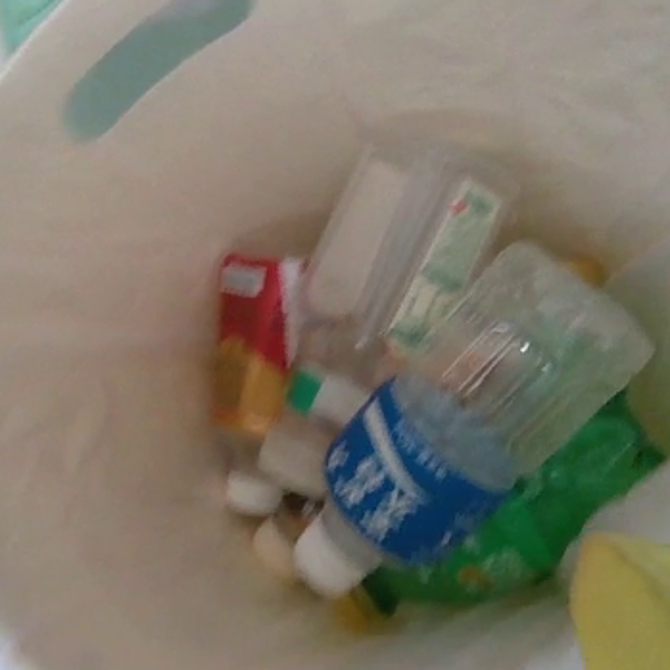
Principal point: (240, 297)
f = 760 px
Question: Where in 3D space is the blue label, relative to the camera? Use the camera axes x right, y down, z forward and give the answer in inches.
Answer: (2.4, 2.7, 11.0)

Question: In inches, what is the displacement from the camera's optical center to the red-labelled bottle? Use the axes x right, y down, z forward.
Answer: (0.3, 0.7, 14.4)

